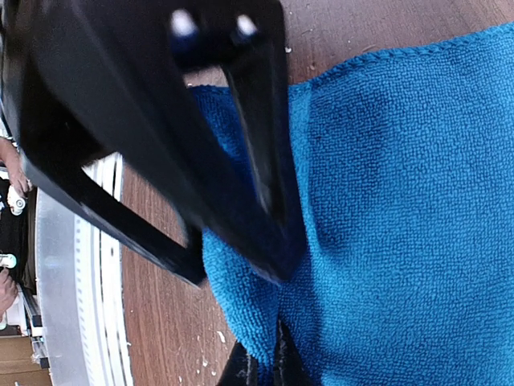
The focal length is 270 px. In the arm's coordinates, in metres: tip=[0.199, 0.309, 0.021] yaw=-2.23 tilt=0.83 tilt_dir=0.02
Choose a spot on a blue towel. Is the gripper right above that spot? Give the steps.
Blue towel: at (398, 297)
Going straight down, the gripper lands at: (273, 333)
Offset right in the picture ≈ 0.048 m
Offset up in the picture ≈ 0.017 m
Picture right, in the arm's axes = (cos(yaw), sin(yaw)) = (cos(-2.23), sin(-2.23)) = (-0.612, -0.790)
Picture up, in the arm's axes = (-sin(yaw), cos(yaw)) = (0.790, -0.612)
Move = offset right × picture right + offset up × picture up = 0.048 × (-0.612, -0.790) + 0.017 × (0.790, -0.612) = (-0.016, -0.048) m
Target = tip + move = (0.199, 0.309) + (-0.016, -0.048) = (0.183, 0.261) m
Length of the move = √((-0.016)² + (-0.048)²) = 0.051 m
Lined up (within 0.02 m)? 0.051 ≥ 0.02, so no
